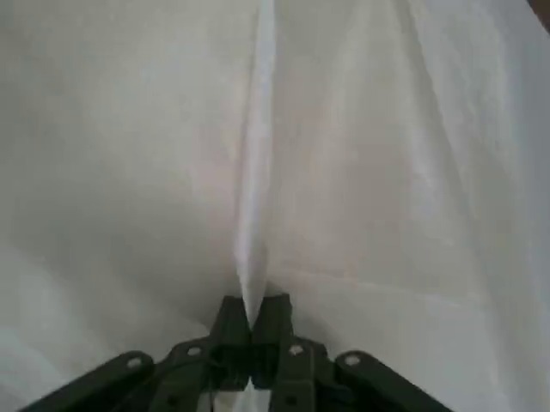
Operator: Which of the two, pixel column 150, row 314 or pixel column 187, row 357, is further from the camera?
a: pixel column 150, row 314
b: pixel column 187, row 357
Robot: a
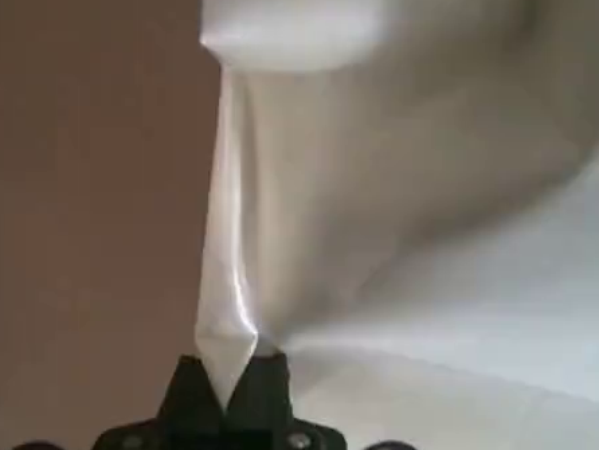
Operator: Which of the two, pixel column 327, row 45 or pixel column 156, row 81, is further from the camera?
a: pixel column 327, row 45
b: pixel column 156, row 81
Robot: b
